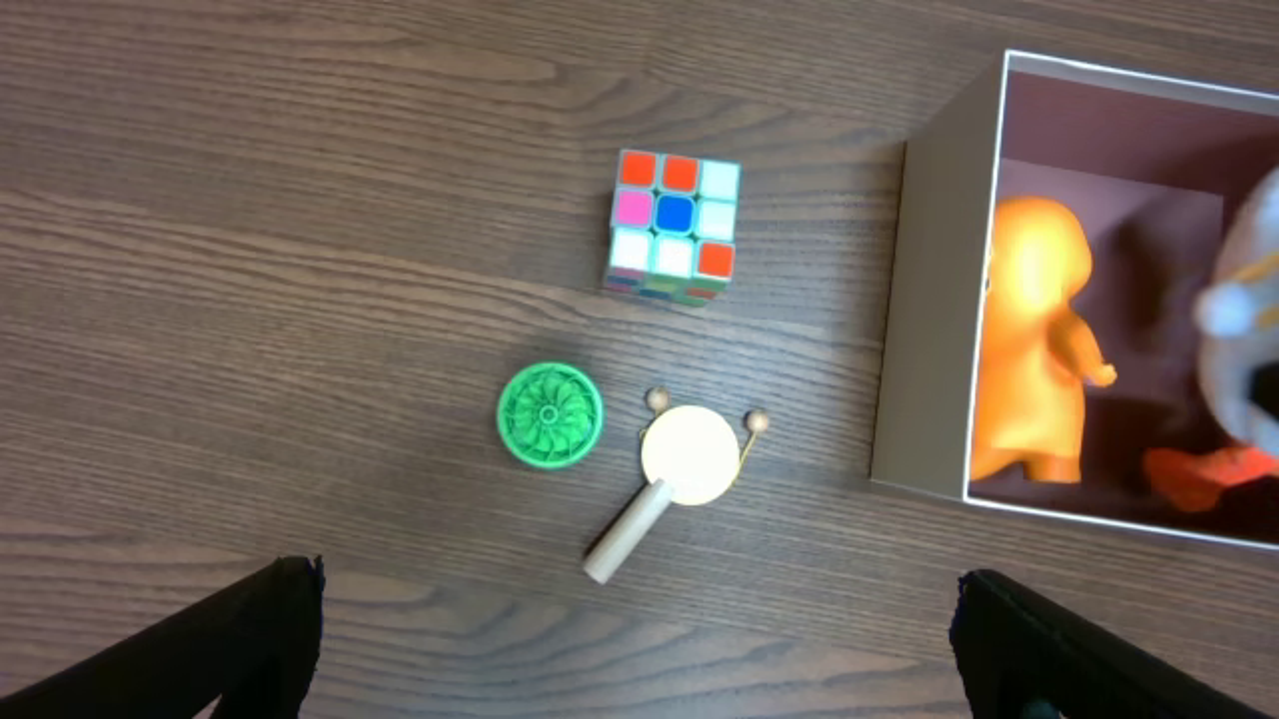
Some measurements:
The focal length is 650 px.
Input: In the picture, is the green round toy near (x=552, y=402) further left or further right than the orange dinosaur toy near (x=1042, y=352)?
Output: left
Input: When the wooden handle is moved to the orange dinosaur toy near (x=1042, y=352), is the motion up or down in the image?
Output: up
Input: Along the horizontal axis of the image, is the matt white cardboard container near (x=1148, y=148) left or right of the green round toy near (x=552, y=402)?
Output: right
